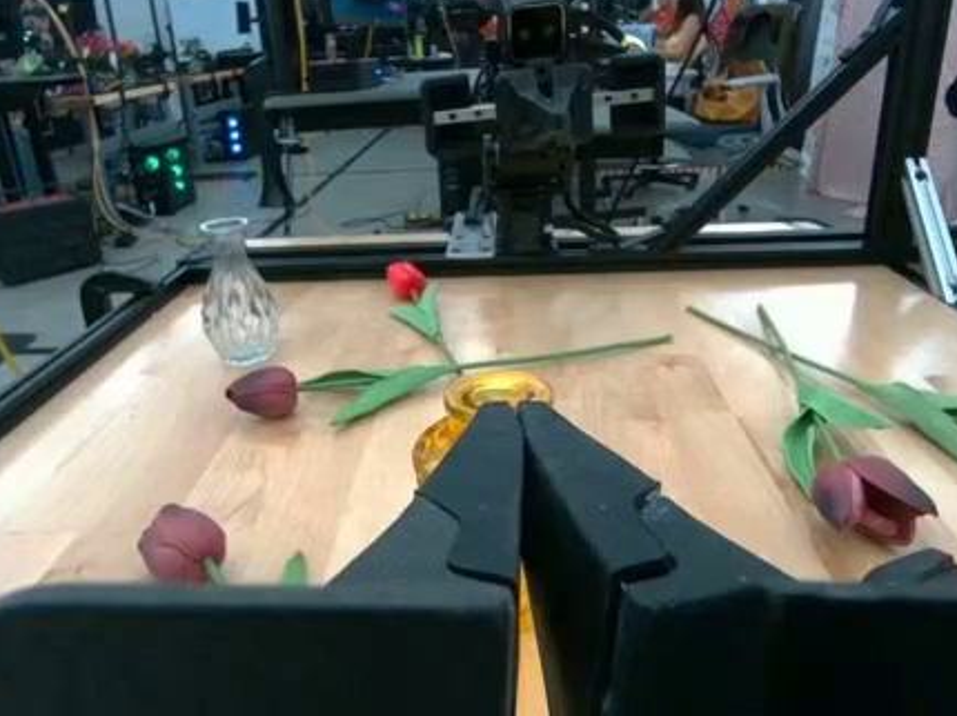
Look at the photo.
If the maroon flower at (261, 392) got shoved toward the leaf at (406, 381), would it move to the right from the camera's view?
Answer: Yes.
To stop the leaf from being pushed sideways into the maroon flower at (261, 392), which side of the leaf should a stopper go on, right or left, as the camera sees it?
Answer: Left.
